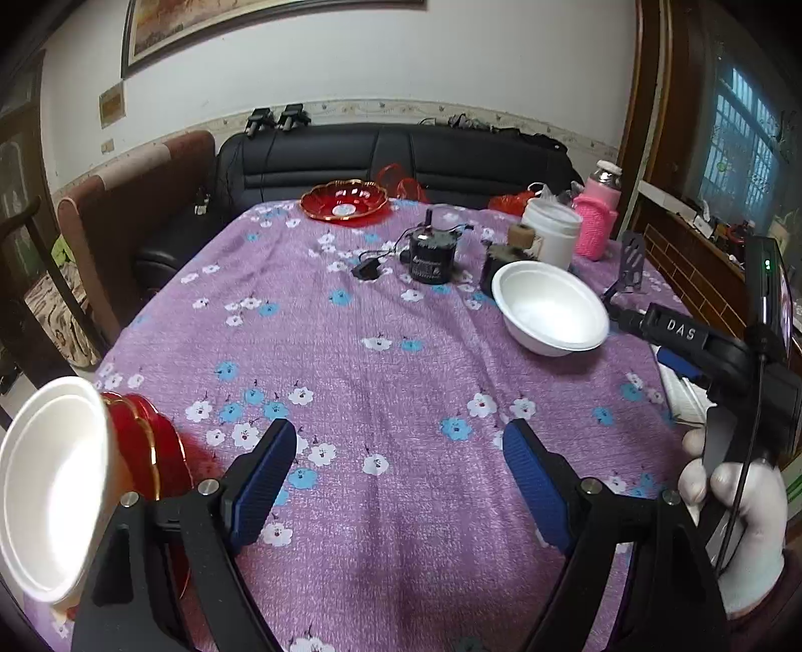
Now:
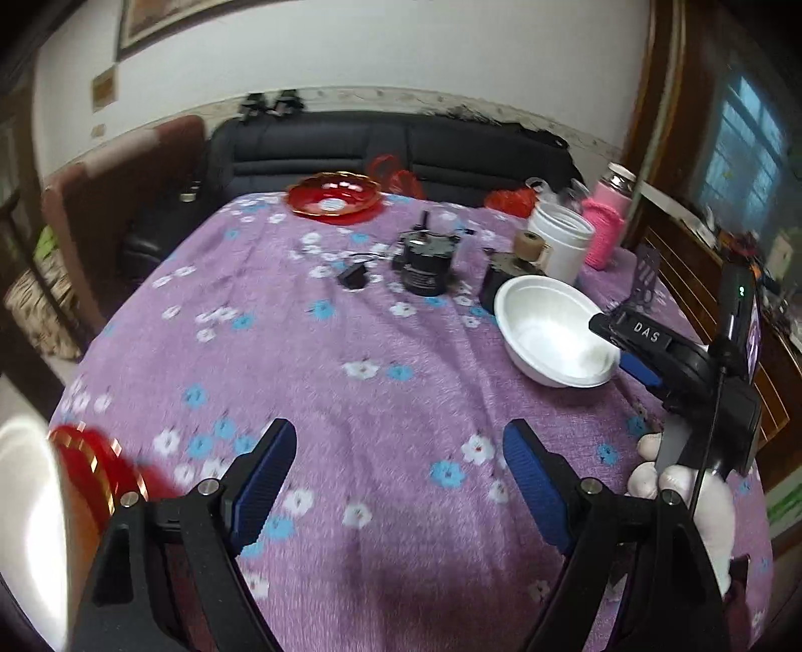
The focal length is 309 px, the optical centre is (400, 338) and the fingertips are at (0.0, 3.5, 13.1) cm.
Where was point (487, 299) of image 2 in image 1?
[486, 284]
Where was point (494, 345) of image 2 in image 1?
[495, 324]
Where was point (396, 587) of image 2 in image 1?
[411, 531]
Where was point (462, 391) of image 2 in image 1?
[466, 359]
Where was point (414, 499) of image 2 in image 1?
[426, 450]
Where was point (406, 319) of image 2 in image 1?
[415, 303]
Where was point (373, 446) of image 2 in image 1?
[389, 405]
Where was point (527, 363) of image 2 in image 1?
[522, 332]
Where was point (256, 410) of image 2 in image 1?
[283, 380]
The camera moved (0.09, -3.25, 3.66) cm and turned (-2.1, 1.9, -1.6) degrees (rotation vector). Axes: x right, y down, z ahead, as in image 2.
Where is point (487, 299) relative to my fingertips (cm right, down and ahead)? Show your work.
Match in image 1: (486, 284)
Lens distortion: small
Corrected for the turn = (486, 284) rotated by (2.1, -1.9, 1.6) degrees = (477, 275)
Parallax in y = 275 - 299 = -24 px
Pixels from centre = 275 - 338 = -63 px
Depth = (focal length * move down - pixels from centre * move ahead) / parallax = (309 * (-3.25) - (-63) * 3.66) / (-24) = (-1004.25 - (-230.58)) / (-24) = -773.67 / (-24) = 32.2 cm
Right of the camera: about 9.5 cm
Down from the camera: about -4.2 cm
Offset = (right, down, depth) - fingertips = (9.5, -4.2, 32.2) - (0.0, 3.5, 13.1) = (9.5, -7.7, 19.1) cm
Would closing now pinch that exact spot? no
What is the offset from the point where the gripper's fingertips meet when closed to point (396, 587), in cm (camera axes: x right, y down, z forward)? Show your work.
Match in image 1: (411, 531)
Lens distortion: too large to triangulate
Estimated depth: about 14.4 cm
Right of the camera: about -0.2 cm
Down from the camera: about 15.3 cm
Offset = (right, down, depth) - fingertips = (-0.2, 15.3, 14.4) - (0.0, 3.5, 13.1) = (-0.2, 11.8, 1.3) cm
Would closing now pinch that exact spot? no
